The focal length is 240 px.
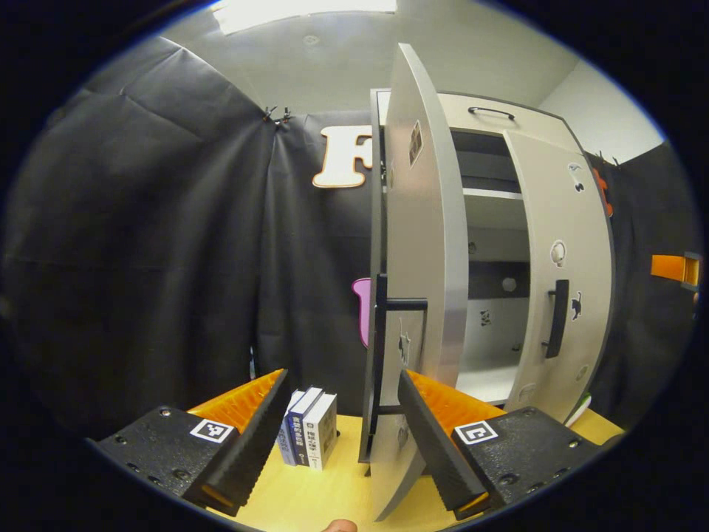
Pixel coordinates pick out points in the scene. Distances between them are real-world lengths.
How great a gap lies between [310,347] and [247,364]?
0.21 meters

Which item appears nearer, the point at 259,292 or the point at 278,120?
the point at 259,292

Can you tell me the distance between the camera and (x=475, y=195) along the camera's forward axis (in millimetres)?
382

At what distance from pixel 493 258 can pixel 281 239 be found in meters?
0.63

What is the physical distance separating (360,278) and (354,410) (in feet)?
1.74

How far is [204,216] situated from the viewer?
0.43m

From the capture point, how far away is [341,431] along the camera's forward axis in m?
0.61

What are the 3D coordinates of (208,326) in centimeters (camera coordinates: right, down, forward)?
(-32.3, 15.3, 43.6)

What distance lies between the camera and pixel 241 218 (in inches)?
22.67

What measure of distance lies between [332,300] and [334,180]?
0.43 metres

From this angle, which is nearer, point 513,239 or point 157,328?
point 157,328

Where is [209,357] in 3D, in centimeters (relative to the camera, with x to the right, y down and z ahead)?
(-32.6, 23.5, 42.1)

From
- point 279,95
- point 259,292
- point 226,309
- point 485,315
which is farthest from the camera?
point 279,95

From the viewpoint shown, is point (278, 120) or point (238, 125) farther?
point (278, 120)

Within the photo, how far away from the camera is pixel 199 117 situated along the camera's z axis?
0.36 metres

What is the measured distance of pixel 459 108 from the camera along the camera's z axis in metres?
0.37

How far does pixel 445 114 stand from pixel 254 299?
2.375ft

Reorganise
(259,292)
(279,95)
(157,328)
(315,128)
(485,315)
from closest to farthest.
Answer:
(157,328) → (485,315) → (259,292) → (315,128) → (279,95)

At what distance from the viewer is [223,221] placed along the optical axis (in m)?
0.50

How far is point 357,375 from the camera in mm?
686

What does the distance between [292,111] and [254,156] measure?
479 millimetres

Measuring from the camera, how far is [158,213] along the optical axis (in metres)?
0.31

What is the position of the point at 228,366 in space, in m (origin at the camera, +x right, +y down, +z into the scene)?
(-0.314, 0.285, 0.482)
